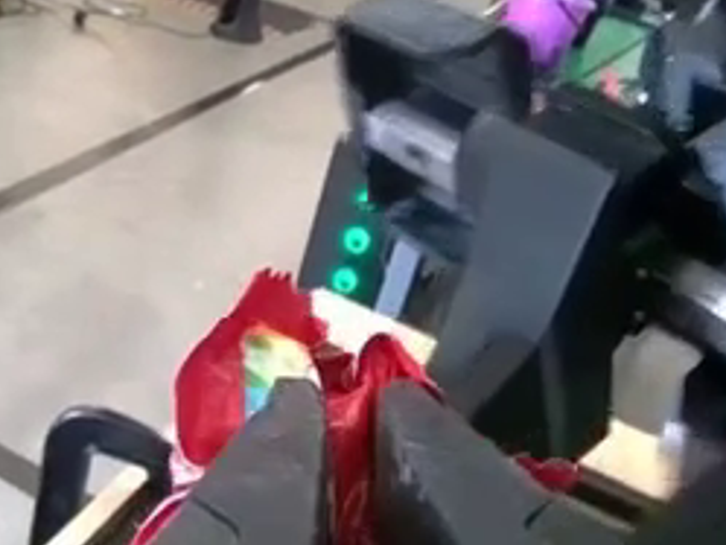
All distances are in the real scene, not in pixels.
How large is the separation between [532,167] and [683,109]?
2.8 cm

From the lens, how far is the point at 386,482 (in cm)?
8.5

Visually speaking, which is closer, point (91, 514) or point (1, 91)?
point (91, 514)

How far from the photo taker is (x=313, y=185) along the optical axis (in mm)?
3425

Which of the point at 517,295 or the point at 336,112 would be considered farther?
the point at 336,112

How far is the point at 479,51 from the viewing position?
0.576 ft

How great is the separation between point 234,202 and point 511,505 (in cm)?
308.5

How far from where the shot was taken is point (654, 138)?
152 mm

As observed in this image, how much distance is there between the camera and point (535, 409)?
0.480 feet

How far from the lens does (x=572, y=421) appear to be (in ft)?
0.515

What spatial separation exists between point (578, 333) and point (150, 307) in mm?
2357

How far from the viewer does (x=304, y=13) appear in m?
5.311

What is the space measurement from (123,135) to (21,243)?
0.888 m

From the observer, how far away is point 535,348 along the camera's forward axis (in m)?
0.139

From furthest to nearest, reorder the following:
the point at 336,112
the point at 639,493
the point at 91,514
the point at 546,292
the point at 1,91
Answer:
the point at 336,112
the point at 1,91
the point at 639,493
the point at 91,514
the point at 546,292

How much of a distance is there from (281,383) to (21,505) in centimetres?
177.3

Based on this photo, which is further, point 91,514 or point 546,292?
point 91,514

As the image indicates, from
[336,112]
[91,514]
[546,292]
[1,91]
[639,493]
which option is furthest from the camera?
[336,112]

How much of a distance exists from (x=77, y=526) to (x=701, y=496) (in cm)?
51.0

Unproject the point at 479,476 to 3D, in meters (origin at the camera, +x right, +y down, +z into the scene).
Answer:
(0.010, 0.017, 0.081)

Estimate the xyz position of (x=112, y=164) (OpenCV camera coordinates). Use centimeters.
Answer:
(-84.6, -36.2, 310.0)

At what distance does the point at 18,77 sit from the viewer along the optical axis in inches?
137.86

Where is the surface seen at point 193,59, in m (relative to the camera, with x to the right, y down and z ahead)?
(-0.772, -0.962, 4.210)
